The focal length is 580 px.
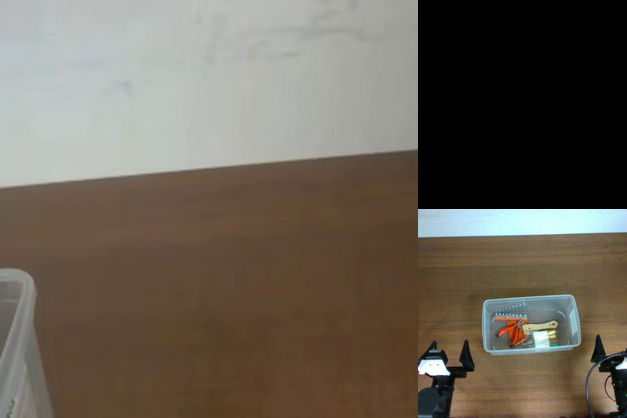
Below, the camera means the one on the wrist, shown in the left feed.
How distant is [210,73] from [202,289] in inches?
10.00

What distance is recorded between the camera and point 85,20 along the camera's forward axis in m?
0.562

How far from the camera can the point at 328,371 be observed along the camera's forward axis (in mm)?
343

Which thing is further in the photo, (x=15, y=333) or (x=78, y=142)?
(x=78, y=142)

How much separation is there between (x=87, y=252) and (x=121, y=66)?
0.203 meters

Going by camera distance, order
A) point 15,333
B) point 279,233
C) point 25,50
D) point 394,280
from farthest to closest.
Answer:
point 25,50
point 279,233
point 394,280
point 15,333

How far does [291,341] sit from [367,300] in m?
0.069

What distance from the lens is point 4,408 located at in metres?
0.213

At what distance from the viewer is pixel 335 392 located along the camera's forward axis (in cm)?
32.8

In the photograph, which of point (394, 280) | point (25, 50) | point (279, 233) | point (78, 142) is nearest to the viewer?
point (394, 280)

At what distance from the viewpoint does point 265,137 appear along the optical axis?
2.039ft

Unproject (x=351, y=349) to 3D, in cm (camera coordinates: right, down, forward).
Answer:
(8.9, 8.8, 35.8)

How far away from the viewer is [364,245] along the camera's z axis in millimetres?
464

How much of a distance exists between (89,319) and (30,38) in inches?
12.15

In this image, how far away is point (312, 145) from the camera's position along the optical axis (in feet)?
2.058

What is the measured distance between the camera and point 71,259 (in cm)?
48.7

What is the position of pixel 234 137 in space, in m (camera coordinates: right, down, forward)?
(0.027, -0.077, 0.621)

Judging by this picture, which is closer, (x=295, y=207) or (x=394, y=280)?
(x=394, y=280)

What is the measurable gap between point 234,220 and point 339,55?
20.7 cm

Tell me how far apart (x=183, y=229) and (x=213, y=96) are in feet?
0.529

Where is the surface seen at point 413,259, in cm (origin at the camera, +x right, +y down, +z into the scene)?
(15.6, 3.9, 44.0)

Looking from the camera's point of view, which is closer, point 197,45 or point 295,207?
point 295,207

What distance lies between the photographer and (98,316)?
16.20 inches
